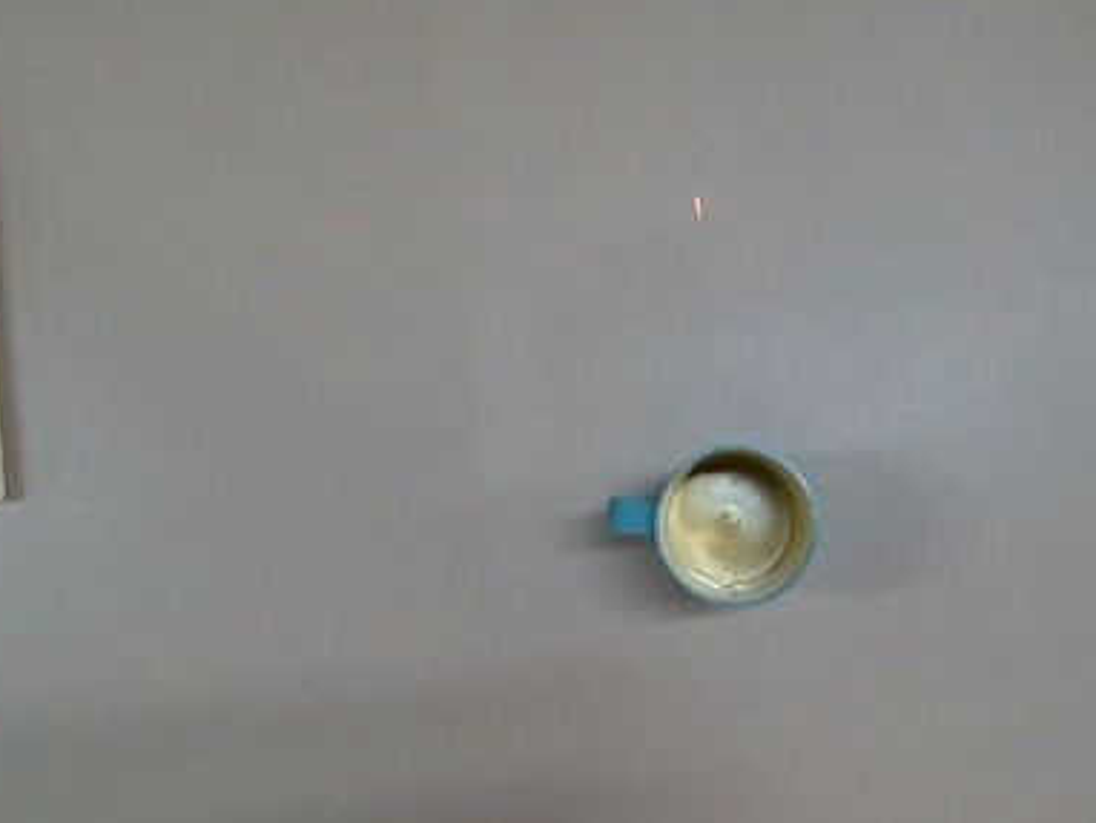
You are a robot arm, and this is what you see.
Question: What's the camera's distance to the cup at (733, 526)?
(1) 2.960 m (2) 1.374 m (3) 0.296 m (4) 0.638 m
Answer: 4

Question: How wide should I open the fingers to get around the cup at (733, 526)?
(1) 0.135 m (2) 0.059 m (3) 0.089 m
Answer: 3

